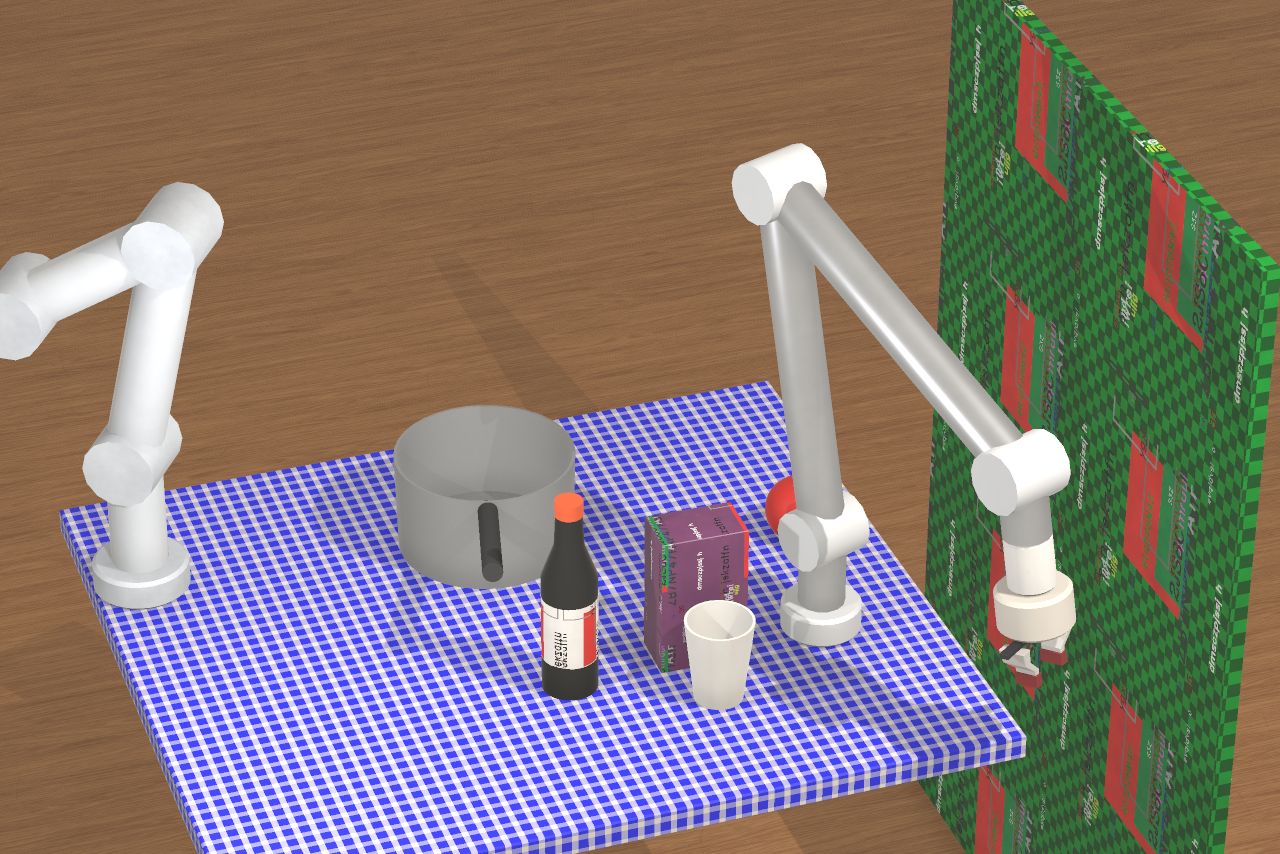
(1) For the box located at x=690, y=573 and the spot at x=847, y=478, which is farther from the camera?
Solution: It would be the spot at x=847, y=478.
(2) For the spot at x=546, y=135 and the pot located at x=481, y=494, which is farther from the camera?
Solution: It would be the spot at x=546, y=135.
(3) So how far away from us is the cup located at x=719, y=651 in this picture?
Solution: 4.25m, roughly.
(4) How far away from the viewer does the spot at x=498, y=429 sit?
Solution: About 4.61m from the camera.
(5) The bottle located at x=569, y=607 is less than 2m from camera, true?
Solution: no
